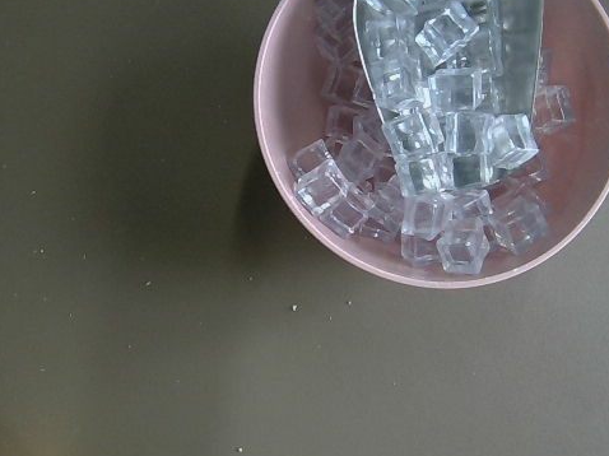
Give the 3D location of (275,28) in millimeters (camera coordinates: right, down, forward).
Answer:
(-15, -105, 311)

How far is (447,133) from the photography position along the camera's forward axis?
0.313 m

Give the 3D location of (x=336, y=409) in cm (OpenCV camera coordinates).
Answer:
(2.2, 12.1, 39.2)

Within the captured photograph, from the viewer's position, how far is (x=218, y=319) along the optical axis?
395 mm

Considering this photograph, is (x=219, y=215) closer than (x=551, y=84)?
No

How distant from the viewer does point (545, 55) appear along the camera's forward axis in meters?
0.354

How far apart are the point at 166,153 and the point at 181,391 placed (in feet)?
0.522

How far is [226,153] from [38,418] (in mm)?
213

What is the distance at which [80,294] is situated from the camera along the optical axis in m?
0.395

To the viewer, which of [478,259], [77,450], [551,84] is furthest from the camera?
[77,450]

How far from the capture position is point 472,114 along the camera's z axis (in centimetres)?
30.9

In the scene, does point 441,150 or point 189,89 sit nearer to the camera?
point 441,150

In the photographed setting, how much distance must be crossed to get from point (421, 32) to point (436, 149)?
63mm

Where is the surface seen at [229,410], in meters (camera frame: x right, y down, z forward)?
(-0.049, 0.121, 0.391)

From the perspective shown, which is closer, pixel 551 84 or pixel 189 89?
pixel 551 84

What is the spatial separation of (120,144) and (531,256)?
271 millimetres

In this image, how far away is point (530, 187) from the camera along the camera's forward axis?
0.342 meters

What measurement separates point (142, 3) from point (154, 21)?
0.015 metres

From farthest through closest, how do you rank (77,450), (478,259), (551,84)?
1. (77,450)
2. (551,84)
3. (478,259)

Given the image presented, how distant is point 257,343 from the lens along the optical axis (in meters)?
0.394

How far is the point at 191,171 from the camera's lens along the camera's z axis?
15.77 inches

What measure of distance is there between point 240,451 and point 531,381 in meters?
0.201

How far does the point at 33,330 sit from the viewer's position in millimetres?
393
